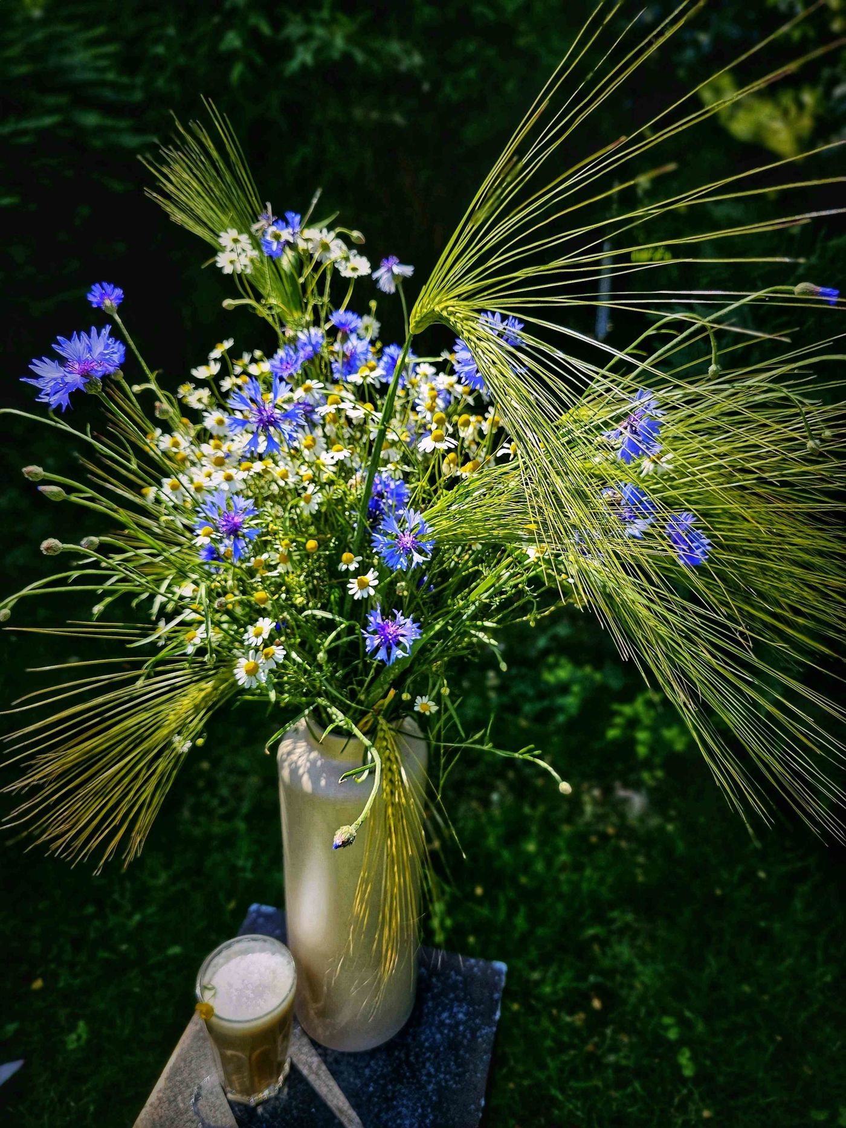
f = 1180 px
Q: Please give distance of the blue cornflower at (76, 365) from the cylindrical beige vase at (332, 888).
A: 34.8 cm.
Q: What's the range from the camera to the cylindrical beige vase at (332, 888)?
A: 73.0 cm.
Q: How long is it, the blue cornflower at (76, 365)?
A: 5.0 cm.
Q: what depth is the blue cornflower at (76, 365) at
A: 63.5 cm.
